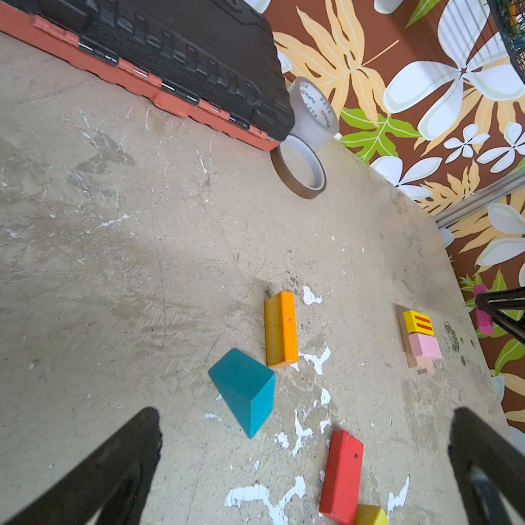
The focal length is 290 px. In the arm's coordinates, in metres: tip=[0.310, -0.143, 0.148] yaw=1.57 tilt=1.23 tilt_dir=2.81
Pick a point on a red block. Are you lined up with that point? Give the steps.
Red block: at (343, 471)
Going straight down, the gripper lands at: (146, 460)
Error right in the image ~ 0.158 m
Error up in the image ~ -0.002 m
Image right, in the arm's axes = (cos(yaw), sin(yaw)) = (cos(1.57), sin(1.57)) = (0.001, 1.000)
Image up, in the arm's axes = (-sin(yaw), cos(yaw)) = (-1.000, 0.001)
Move = error right * image right + error up * image up = 0.158 * (0.001, 1.000) + (-0.002) * (-1.000, 0.001) = (0.002, 0.158) m
Goal = tip + move = (0.310, -0.143) + (0.002, 0.158) = (0.312, 0.015) m
Length of the move = sqrt(0.002**2 + 0.158**2) = 0.158 m
Lined up (within 0.02 m)? 0.158 >= 0.02, so no
